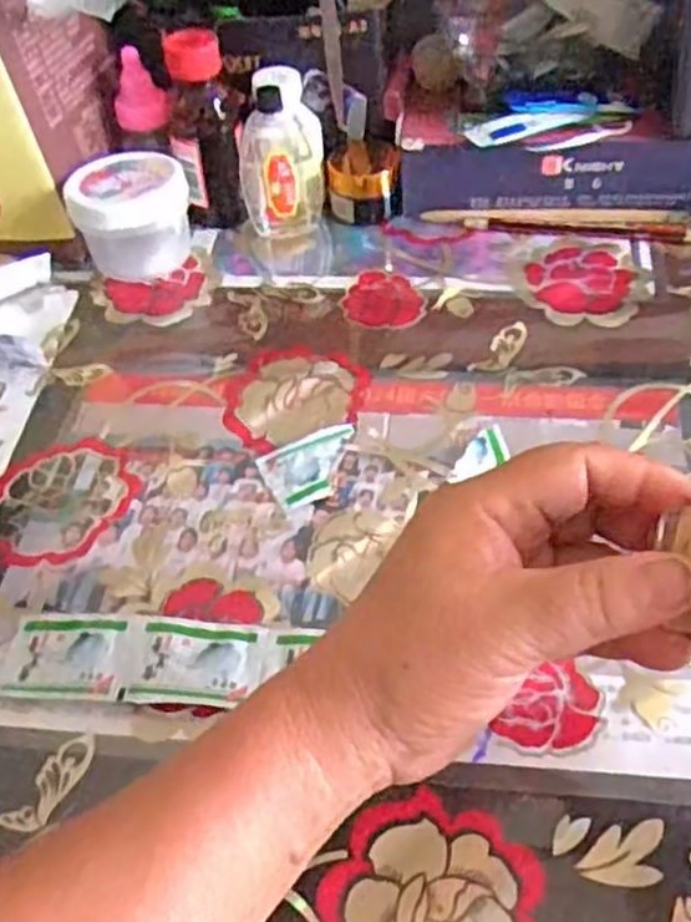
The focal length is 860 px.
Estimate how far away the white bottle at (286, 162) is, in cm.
50.7
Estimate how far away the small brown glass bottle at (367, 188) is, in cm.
53.7
